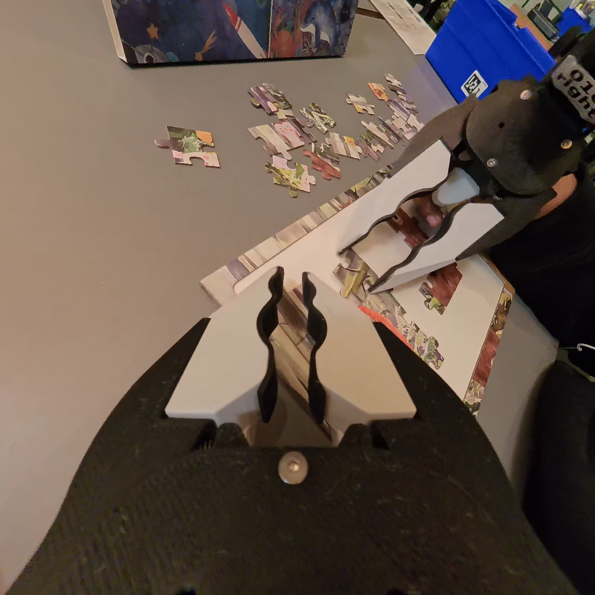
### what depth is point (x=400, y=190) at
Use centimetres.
18.0 cm

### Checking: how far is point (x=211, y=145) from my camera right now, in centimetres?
19.5 cm

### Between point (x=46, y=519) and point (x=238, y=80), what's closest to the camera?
point (x=46, y=519)

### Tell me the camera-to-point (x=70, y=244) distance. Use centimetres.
13.2 cm

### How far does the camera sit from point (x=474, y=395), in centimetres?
21.2 cm

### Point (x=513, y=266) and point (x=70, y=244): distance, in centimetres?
41.1 cm

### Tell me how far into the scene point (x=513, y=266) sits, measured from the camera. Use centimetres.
29.7 cm

